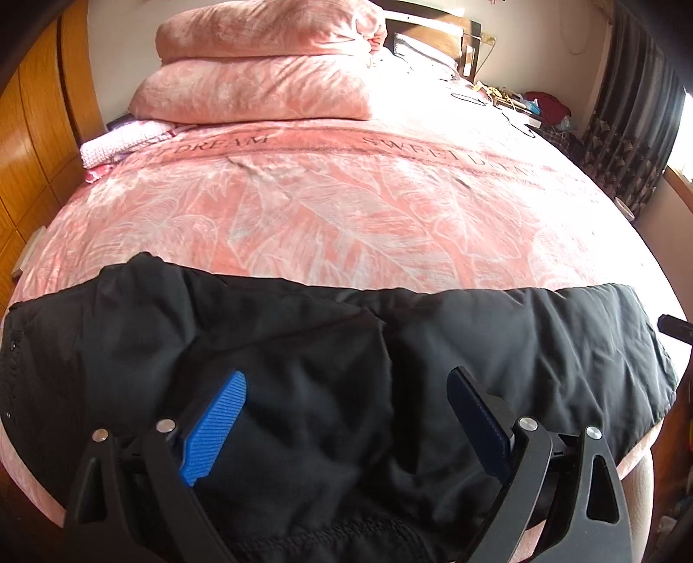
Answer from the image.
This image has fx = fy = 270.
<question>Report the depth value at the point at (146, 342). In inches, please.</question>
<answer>5.3 inches.</answer>
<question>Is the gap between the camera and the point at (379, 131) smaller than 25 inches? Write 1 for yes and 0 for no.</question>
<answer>1</answer>
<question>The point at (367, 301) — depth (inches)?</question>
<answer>8.1 inches.</answer>
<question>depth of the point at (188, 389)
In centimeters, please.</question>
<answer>13.5 centimeters.</answer>
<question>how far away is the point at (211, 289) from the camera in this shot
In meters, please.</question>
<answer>0.186 meters.</answer>
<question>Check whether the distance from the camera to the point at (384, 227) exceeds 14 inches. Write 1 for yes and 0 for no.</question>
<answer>0</answer>
